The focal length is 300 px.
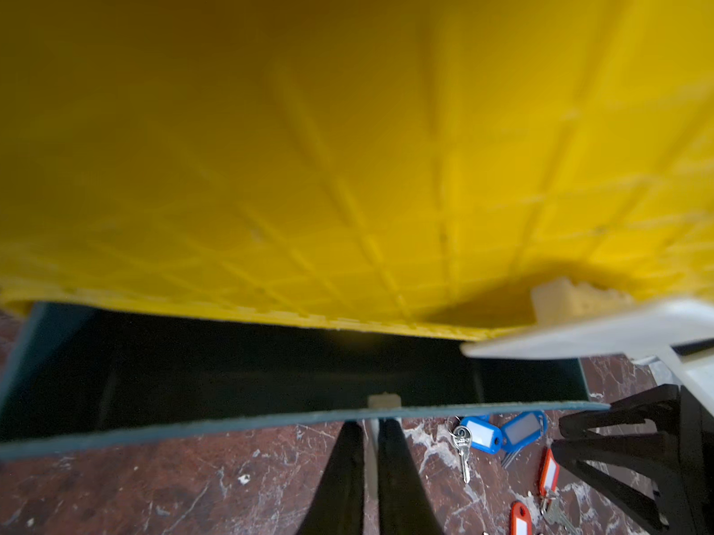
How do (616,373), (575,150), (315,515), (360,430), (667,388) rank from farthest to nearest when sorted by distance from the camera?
1. (616,373)
2. (667,388)
3. (360,430)
4. (315,515)
5. (575,150)

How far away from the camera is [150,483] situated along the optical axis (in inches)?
6.35

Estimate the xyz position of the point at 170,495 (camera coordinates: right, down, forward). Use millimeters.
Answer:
(-98, 113, 163)

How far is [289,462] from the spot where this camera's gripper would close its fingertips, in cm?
12.6

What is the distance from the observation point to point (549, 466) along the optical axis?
0.290 meters

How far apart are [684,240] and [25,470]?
9.67 inches

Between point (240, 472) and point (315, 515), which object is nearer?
point (315, 515)

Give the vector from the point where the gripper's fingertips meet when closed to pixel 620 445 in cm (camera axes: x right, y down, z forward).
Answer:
(16.1, 5.5, 8.6)

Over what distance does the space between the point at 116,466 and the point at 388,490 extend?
0.540ft

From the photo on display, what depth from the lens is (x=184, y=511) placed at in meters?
0.163

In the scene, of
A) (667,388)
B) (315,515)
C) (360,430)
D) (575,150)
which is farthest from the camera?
(667,388)

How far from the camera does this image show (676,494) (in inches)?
6.24

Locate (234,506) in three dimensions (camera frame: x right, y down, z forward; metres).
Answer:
(-0.069, 0.126, 0.173)

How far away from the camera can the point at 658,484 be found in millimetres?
166

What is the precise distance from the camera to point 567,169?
0.040 meters

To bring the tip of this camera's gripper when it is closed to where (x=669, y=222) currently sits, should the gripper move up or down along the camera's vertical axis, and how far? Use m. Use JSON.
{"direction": "up", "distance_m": 0.057}

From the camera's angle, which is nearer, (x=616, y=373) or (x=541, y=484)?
(x=541, y=484)

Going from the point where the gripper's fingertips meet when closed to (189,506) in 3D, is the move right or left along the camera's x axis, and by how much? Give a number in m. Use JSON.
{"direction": "left", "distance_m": 0.094}

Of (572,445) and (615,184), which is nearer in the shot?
(615,184)

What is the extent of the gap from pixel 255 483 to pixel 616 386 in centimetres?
48.2

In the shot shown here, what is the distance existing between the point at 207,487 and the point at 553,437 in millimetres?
332

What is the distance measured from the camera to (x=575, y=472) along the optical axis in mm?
211

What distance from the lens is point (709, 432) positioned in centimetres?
15.6

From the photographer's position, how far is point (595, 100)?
3.4 cm

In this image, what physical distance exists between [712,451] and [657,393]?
4.3cm

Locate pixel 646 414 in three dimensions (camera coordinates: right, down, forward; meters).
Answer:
(0.196, 0.093, 0.194)

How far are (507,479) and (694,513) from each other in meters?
0.135
